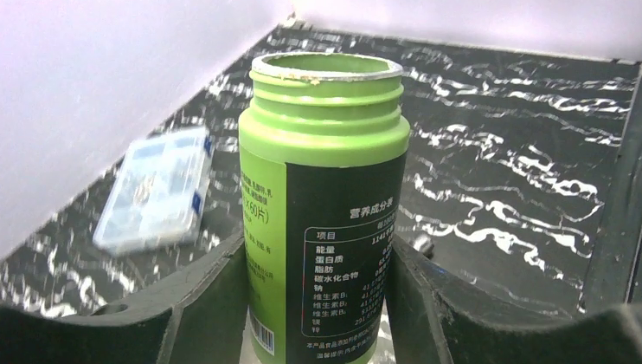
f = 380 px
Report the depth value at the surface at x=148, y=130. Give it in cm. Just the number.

71.1

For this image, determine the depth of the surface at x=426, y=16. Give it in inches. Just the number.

29.3

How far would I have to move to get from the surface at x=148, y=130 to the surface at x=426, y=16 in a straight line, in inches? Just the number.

23.0

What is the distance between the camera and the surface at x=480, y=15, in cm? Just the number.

68.3

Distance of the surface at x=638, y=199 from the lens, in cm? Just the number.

40.8

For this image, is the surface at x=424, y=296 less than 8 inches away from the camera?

yes

